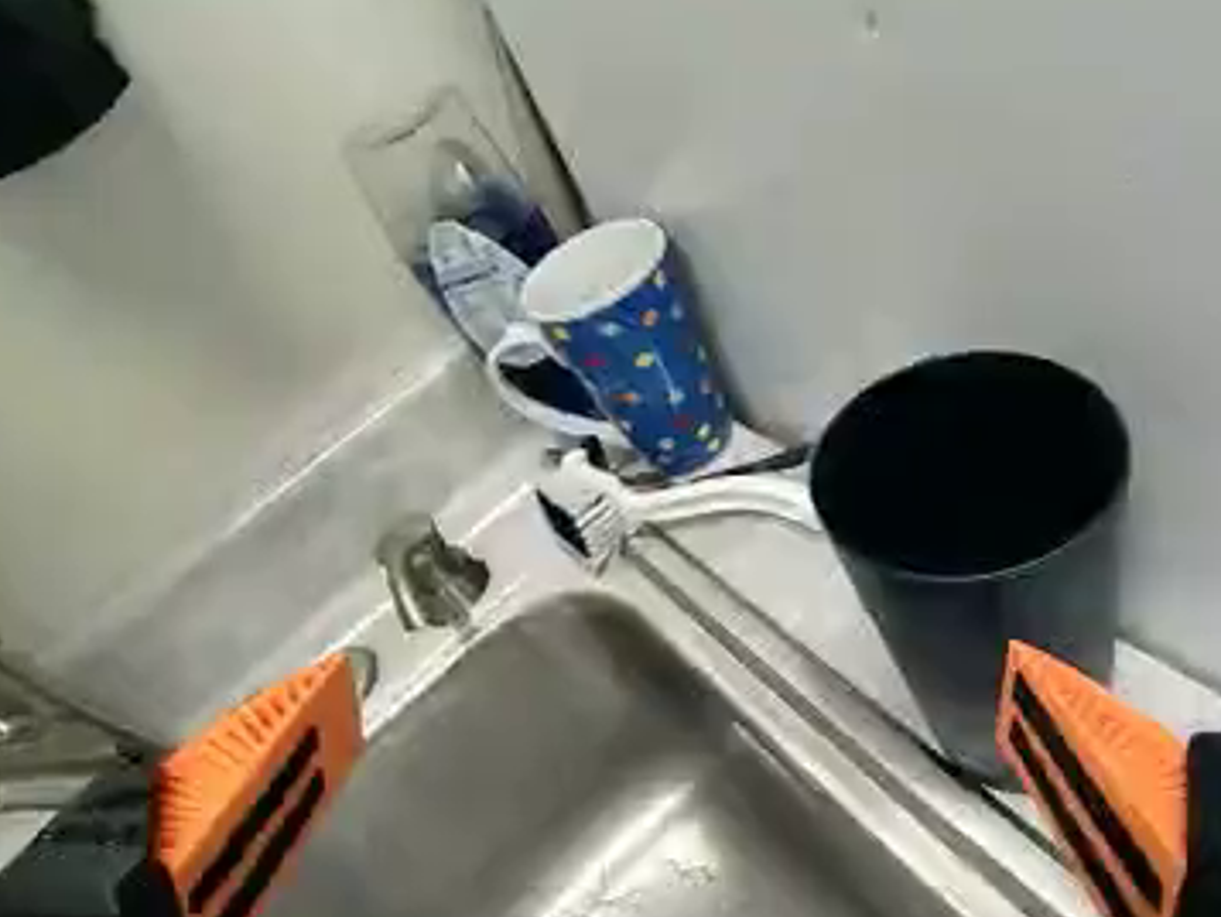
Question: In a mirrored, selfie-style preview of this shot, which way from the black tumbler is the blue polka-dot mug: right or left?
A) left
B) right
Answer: B) right

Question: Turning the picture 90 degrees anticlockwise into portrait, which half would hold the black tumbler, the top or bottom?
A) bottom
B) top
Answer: B) top

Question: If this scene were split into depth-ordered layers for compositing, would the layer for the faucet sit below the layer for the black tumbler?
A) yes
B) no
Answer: A) yes

